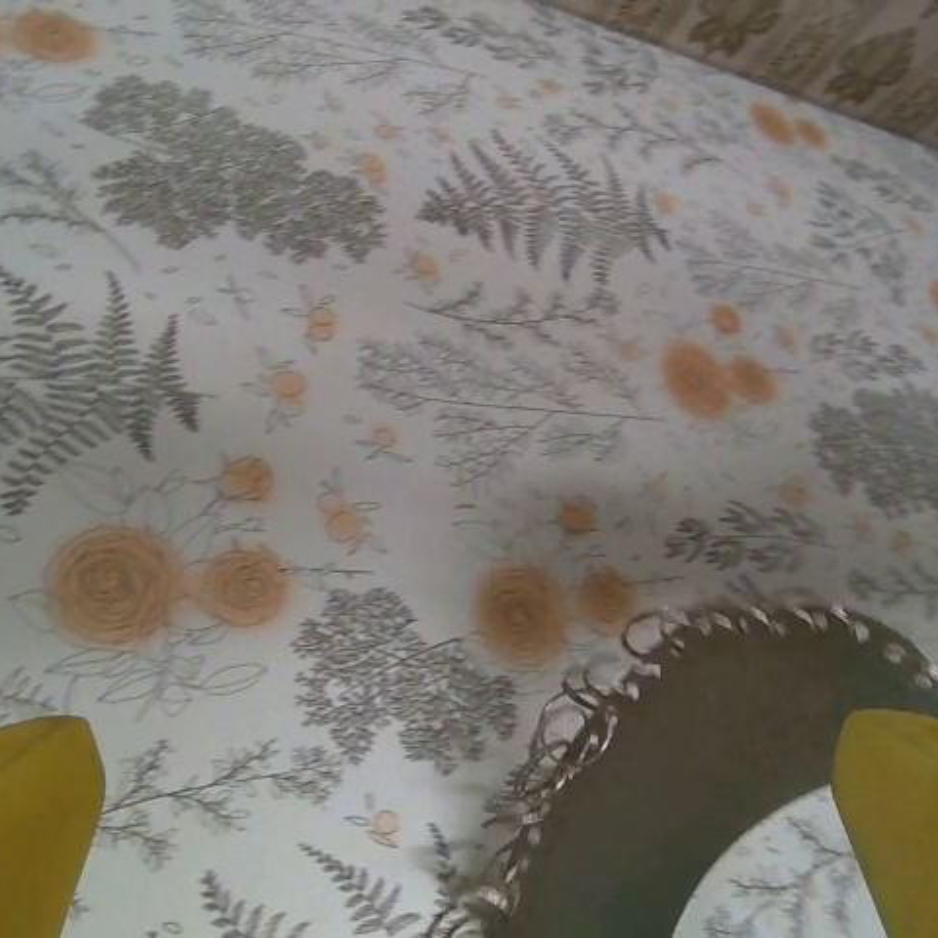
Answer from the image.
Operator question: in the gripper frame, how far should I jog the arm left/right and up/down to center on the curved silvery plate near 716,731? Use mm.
68 millimeters to the right and 82 millimeters down
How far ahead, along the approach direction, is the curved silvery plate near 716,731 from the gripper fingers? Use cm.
8.5 centimeters
